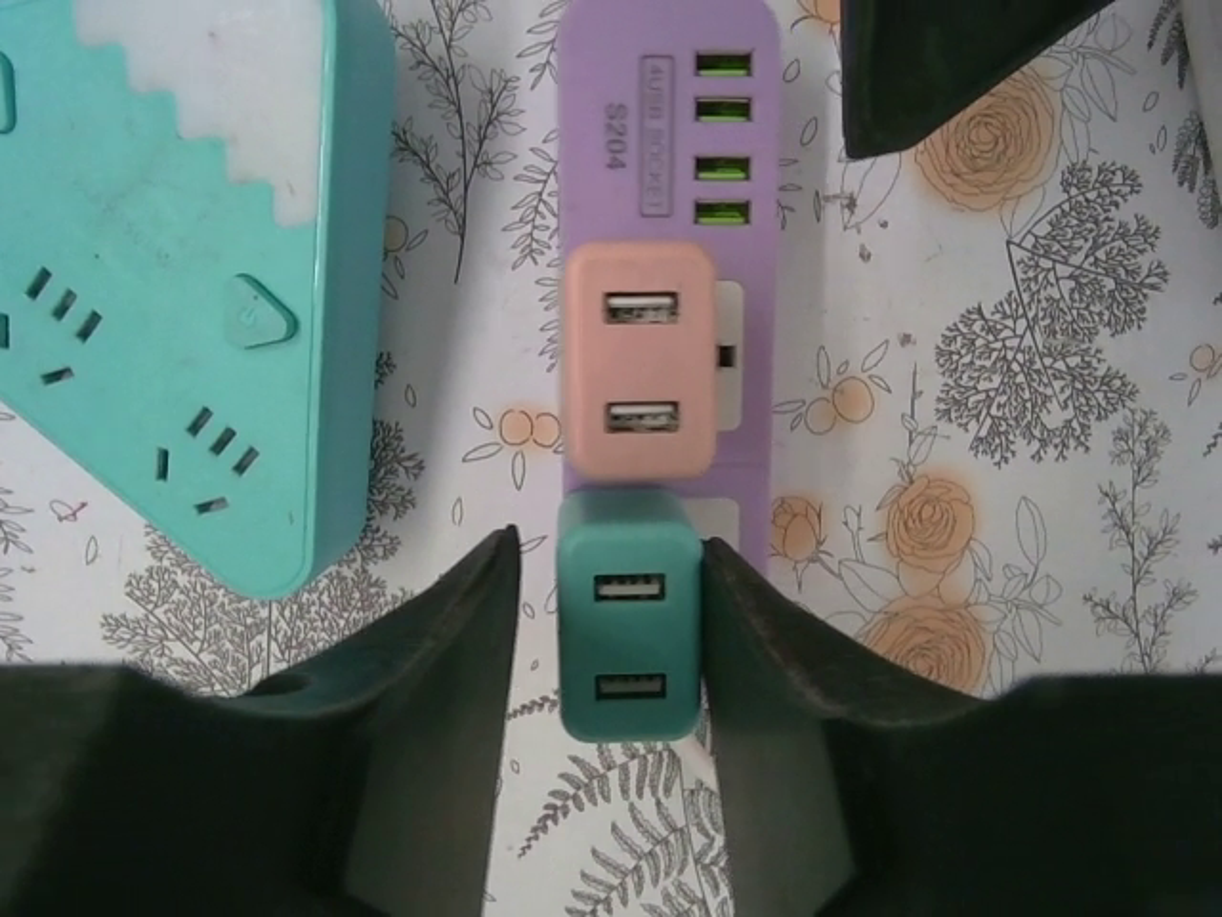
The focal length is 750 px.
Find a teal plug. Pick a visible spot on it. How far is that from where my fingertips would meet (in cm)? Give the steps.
Where the fingertips would meet: pixel (606, 552), depth ≈ 14.9 cm
Teal plug: pixel (631, 631), depth ≈ 12.7 cm
Ahead = object depth - fingertip depth = 12.7 - 14.9 = -2.2 cm
Right of the fingertips ≈ 0.4 cm
Down from the fingertips ≈ 1.0 cm
Distance = sqrt(ahead^2 + right^2 + down^2) = sqrt((-2.2)^2 + 0.4^2 + 1.0^2) = 2.4 cm
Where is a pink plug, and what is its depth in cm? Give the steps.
Location: (642, 362)
Edges: (639, 241), (639, 480)
Apparent size = 480 - 241 = 239 px
Real size ≈ 4.0 cm
Distance from the camera = focal length * real size / apparent size = 750 * 4.0 / 239 = 12.6 cm
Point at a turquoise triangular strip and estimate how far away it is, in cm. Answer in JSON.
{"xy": [172, 287], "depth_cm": 15.3}
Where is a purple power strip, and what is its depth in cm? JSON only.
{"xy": [631, 209], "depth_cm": 16.6}
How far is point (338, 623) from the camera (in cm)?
20.5
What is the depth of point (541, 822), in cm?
21.7
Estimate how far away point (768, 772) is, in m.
0.07
